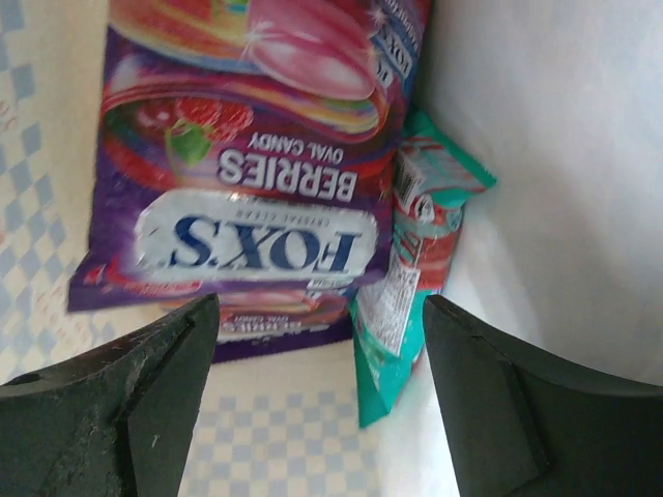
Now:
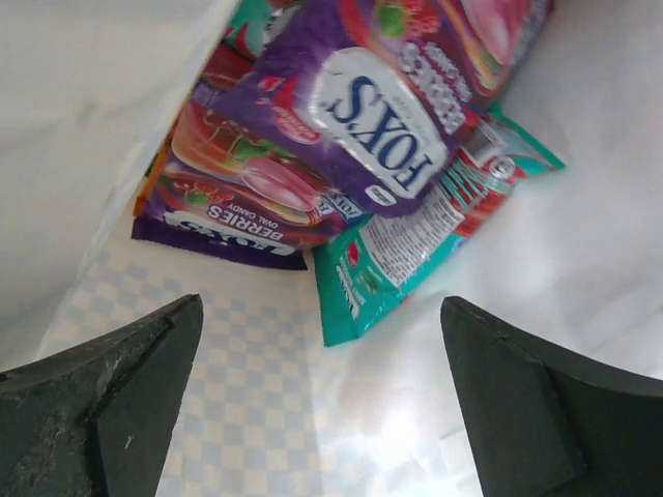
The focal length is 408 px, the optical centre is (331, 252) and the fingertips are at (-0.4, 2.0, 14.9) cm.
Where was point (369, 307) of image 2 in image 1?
[385, 379]
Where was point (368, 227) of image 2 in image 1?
[359, 296]
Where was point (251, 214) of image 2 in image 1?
[258, 318]
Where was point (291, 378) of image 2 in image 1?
[367, 452]
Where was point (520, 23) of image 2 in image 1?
[366, 43]
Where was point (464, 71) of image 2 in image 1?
[314, 136]
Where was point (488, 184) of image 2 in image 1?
[420, 232]
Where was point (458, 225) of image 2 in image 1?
[418, 280]
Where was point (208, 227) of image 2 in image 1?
[237, 338]
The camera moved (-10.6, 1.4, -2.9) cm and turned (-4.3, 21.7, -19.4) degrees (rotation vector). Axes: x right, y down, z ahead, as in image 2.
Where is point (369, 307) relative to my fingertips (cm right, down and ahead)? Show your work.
Match in image 1: (385, 379)
Lens distortion: small
Corrected for the turn = (385, 379) rotated by (4.3, -21.7, 19.4) degrees = (190, 335)
Disparity in x = 190 - 369 = -179 px
Pixels from centre = 190 - 331 = -141 px
Depth = (focal length * move right - pixels from centre * move ahead) / disparity = (408 * (-10.6) - (-141) * (-2.9)) / (-179) = (-4324.8 - 408.9) / (-179) = -4733.7 / (-179) = 26.4 cm
Right of the camera = (x - centre x) * depth / focal length = (369 - 331) * 26.4 / 408 = 2.5 cm
Down from the camera = (y - centre y) * depth / focal length = (307 - 252) * 26.4 / 408 = 3.6 cm
From the fingertips = (right, down, depth) - fingertips = (2.5, 3.6, 26.4) - (-0.4, 2.0, 14.9) = (2.9, 1.6, 11.5) cm
Is that point where the fingertips would close? no
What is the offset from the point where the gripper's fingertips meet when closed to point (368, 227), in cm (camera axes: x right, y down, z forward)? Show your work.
Match in image 1: (359, 296)
Lens distortion: small
Corrected for the turn = (359, 296) rotated by (4.3, -21.7, 19.4) degrees = (191, 247)
Disparity in x = 191 - 368 = -177 px
Pixels from centre = 191 - 331 = -140 px
Depth = (focal length * move right - pixels from centre * move ahead) / disparity = (408 * (-10.6) - (-140) * (-2.9)) / (-177) = (-4324.8 - 406) / (-177) = -4730.8 / (-177) = 26.7 cm
Right of the camera = (x - centre x) * depth / focal length = (368 - 331) * 26.7 / 408 = 2.4 cm
Down from the camera = (y - centre y) * depth / focal length = (227 - 252) * 26.7 / 408 = -1.6 cm
From the fingertips = (right, down, depth) - fingertips = (2.4, -1.6, 26.7) - (-0.4, 2.0, 14.9) = (2.8, -3.6, 11.8) cm
Is that point where the fingertips would close? no
